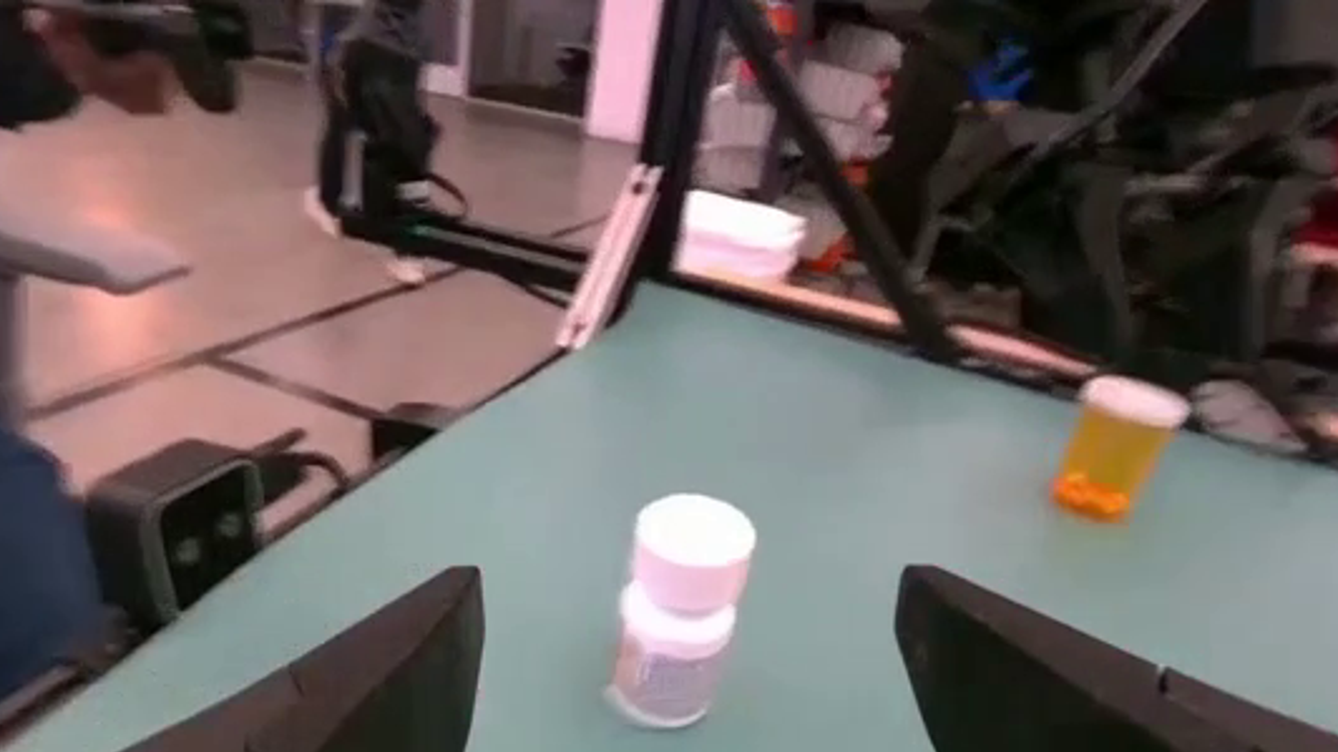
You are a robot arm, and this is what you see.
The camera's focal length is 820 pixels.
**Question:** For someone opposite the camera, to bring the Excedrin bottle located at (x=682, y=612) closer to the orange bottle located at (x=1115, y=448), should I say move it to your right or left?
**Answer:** left

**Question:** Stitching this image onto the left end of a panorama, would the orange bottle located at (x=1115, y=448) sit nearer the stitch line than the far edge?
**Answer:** yes

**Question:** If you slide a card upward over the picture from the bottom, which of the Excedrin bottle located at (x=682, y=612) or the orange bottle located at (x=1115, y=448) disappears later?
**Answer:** the orange bottle

